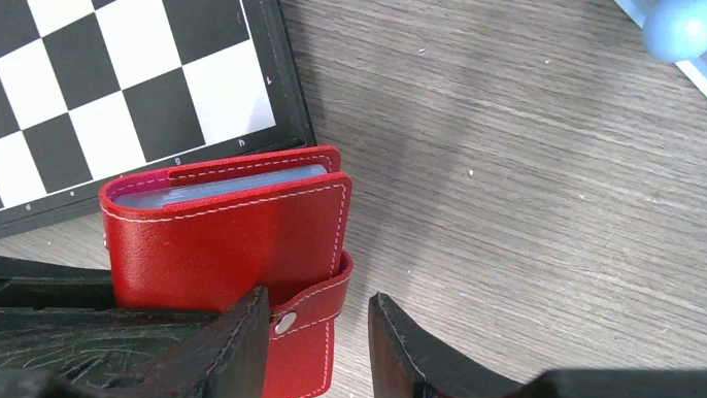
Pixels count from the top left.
> In terms of the image's left and right, which way does the chessboard seen at (57, 95) go to reach the red card holder seen at (205, 247)?
right
> Is the chessboard seen at (57, 95) down or up from the red card holder seen at (205, 247) as it appears in the image?
up
> Is the chessboard seen at (57, 95) a place that the red card holder seen at (205, 247) reaches by moving closer to the camera or farther from the camera?
farther
